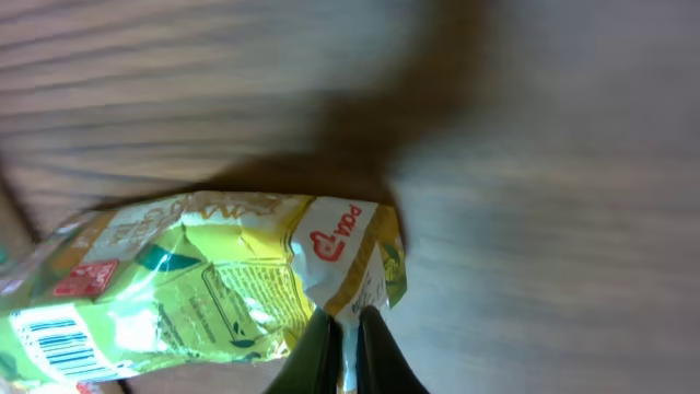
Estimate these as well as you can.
To point right at the barcode, the image-frame shift for the gripper is down.
The green packet sits 5.1 cm from the gripper's fingertips.
The side offset from the fingertips to the barcode works out to 9.0 cm left.
Along the gripper's pointing direction, the barcode lies ahead of the fingertips by 0.9 cm.
